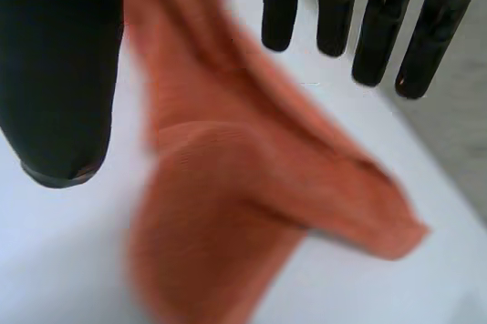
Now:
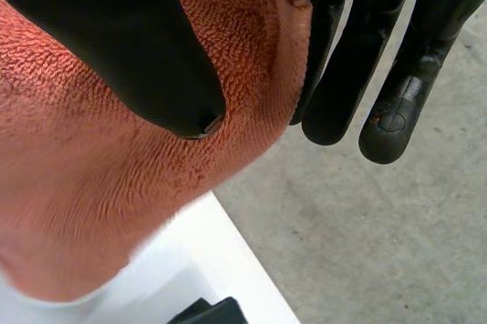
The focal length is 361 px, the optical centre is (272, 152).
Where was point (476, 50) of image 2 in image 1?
out of view
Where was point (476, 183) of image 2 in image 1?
out of view
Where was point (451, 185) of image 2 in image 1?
out of view
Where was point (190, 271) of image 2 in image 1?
[470, 297]
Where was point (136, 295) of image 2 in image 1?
out of view
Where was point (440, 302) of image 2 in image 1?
out of view
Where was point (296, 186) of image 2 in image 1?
out of view
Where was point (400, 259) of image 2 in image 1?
out of view
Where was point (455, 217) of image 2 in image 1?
out of view
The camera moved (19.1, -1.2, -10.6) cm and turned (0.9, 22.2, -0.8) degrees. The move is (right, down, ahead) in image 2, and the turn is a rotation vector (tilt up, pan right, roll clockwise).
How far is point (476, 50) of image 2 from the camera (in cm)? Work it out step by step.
Match in image 1: out of view, so can't triangulate
Depth by eye ≈ 59.4 cm
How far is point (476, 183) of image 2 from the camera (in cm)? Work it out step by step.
Match in image 1: out of view, so can't triangulate
Depth by eye ≈ 61.4 cm
